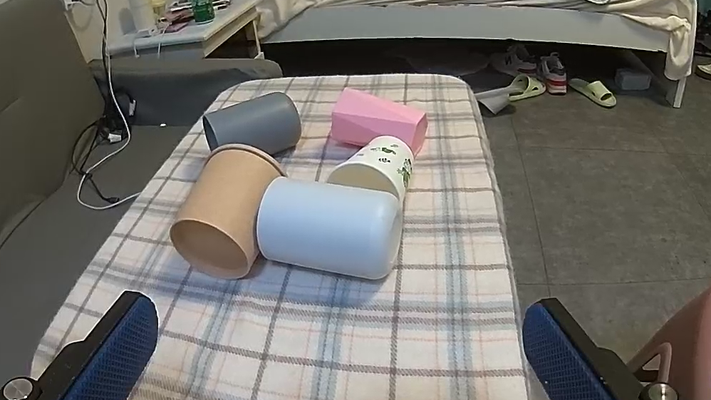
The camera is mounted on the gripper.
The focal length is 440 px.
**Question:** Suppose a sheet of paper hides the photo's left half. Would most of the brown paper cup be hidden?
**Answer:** Yes

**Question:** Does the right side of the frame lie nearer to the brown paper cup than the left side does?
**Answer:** No

